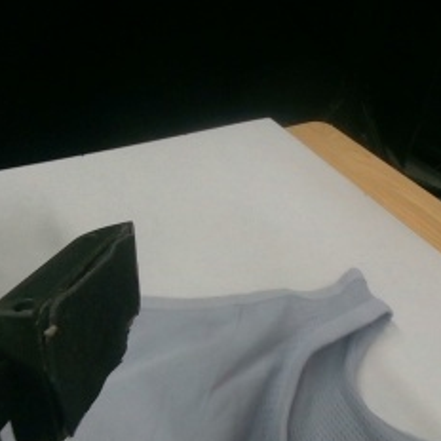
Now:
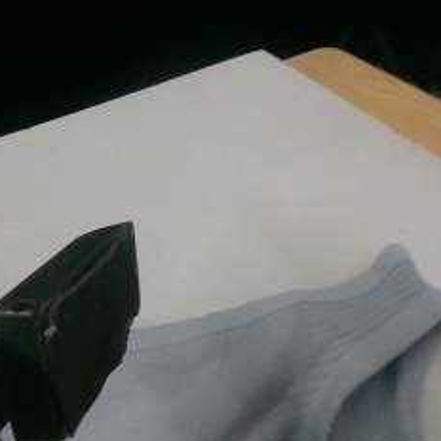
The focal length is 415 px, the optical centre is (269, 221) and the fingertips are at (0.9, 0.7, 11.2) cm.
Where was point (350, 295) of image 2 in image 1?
[322, 296]
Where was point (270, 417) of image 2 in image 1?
[265, 360]
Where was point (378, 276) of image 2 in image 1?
[341, 287]
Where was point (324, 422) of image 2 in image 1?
[298, 366]
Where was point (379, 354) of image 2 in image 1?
[339, 331]
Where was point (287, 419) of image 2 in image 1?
[275, 364]
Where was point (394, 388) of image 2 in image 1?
[345, 356]
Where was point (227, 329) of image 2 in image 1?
[241, 304]
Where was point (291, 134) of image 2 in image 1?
[287, 185]
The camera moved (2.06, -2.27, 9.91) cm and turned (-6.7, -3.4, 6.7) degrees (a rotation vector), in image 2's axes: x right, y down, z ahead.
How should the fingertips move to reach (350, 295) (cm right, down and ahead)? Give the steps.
Match in image 1: (322, 296)
Lens distortion: small
With the camera's turn undone = (322, 296) rotated by (6.7, 3.4, -6.7) degrees = (352, 239)
Shift in y = 239 - 295 = -56 px
Pixels from centre = 239 - 221 = 18 px
Depth = (focal length × move down - pixels from centre × move ahead) / shift = (415 × (-2.27) - 18 × 9.91) / (-56) = (-942.05 - 178.38) / (-56) = -1120.43 / (-56) = 20.0 cm
Right of the camera = (x - centre x) × depth / focal length = (350 - 269) × 20.0 / 415 = 3.9 cm
Down from the camera = (y - centre y) × depth / focal length = (295 - 221) × 20.0 / 415 = 3.6 cm
Offset = (right, down, depth) - fingertips = (3.9, 3.6, 20.0) - (0.9, 0.7, 11.2) = (3.0, 2.9, 8.8) cm
Between the fingers? no
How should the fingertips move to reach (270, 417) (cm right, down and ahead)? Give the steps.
Match in image 1: (265, 360)
Lens distortion: small
With the camera's turn undone = (265, 360) rotated by (6.7, 3.4, -6.7) degrees = (302, 306)
Shift in y = 306 - 417 = -111 px
Pixels from centre = 306 - 221 = 85 px
Depth = (focal length × move down - pixels from centre × move ahead) / shift = (415 × (-2.27) - 85 × 9.91) / (-111) = (-942.05 - 842.35) / (-111) = -1784.4 / (-111) = 16.1 cm
Right of the camera = (x - centre x) × depth / focal length = (270 - 269) × 16.1 / 415 = 0.0 cm
Down from the camera = (y - centre y) × depth / focal length = (417 - 221) × 16.1 / 415 = 7.6 cm
Offset = (right, down, depth) - fingertips = (0.0, 7.6, 16.1) - (0.9, 0.7, 11.2) = (-0.9, 6.9, 4.9) cm
Between the fingers? no
